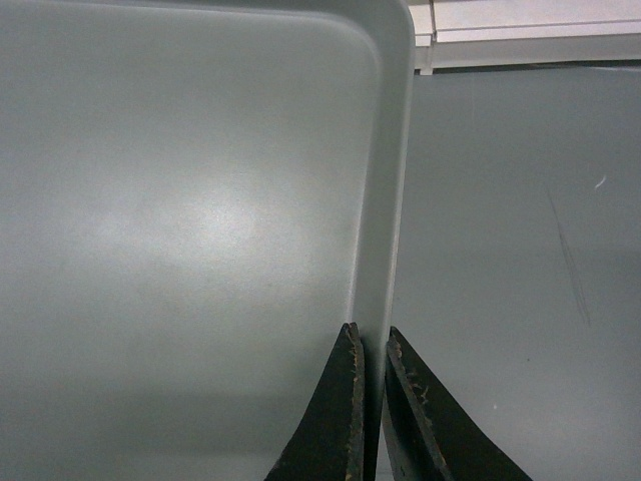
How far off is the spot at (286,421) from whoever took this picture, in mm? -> Approx. 101 millimetres.
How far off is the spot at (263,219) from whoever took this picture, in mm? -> Approx. 115 millimetres.
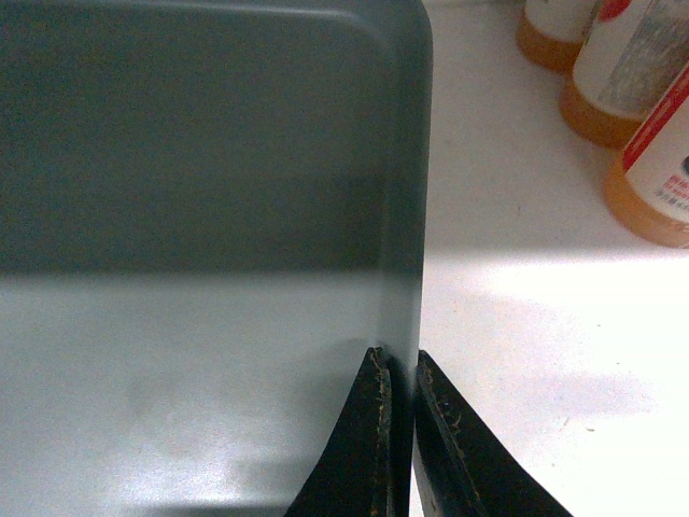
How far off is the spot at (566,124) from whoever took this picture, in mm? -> Approx. 253 millimetres.
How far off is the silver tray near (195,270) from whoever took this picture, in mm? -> Approx. 113 millimetres.
